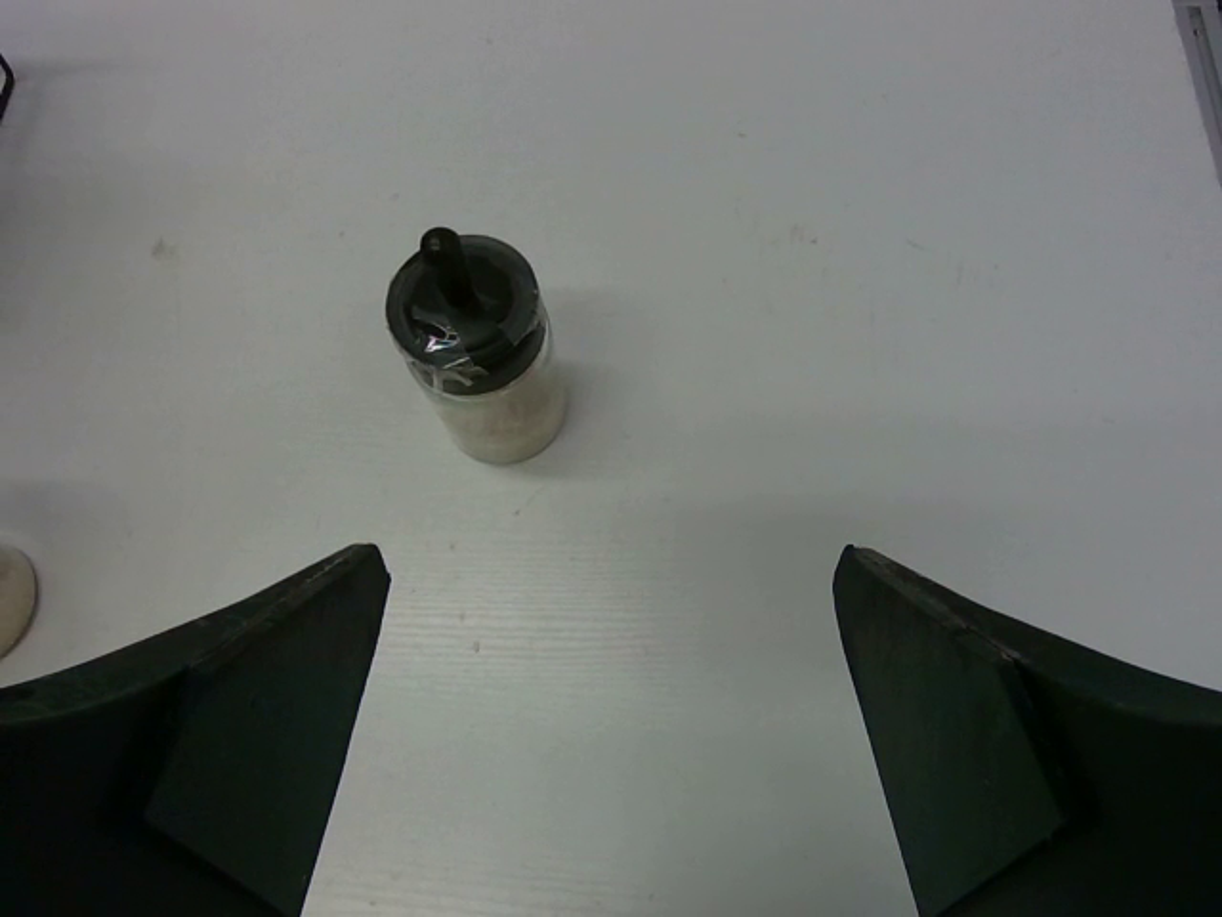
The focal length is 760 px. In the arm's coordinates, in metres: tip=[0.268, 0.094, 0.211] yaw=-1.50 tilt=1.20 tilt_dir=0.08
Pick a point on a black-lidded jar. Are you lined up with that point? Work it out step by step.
Black-lidded jar: pixel (476, 354)
Spot straight below the gripper: (629, 658)
Error right in the image: about -0.055 m
Error up in the image: about 0.103 m
Image right, in the arm's axes = (cos(yaw), sin(yaw)) = (cos(-1.50), sin(-1.50)) = (0.071, -0.997)
Image up, in the arm's axes = (-sin(yaw), cos(yaw)) = (0.997, 0.071)
Move = error right * image right + error up * image up = -0.055 * (0.071, -0.997) + 0.103 * (0.997, 0.071) = (0.099, 0.062) m
New position = tip + move = (0.268, 0.094) + (0.099, 0.062) = (0.367, 0.156) m
Length of the move = sqrt(0.099^2 + 0.062^2) = 0.117 m
Lined up (within 0.02 m)? 0.117 >= 0.02, so no
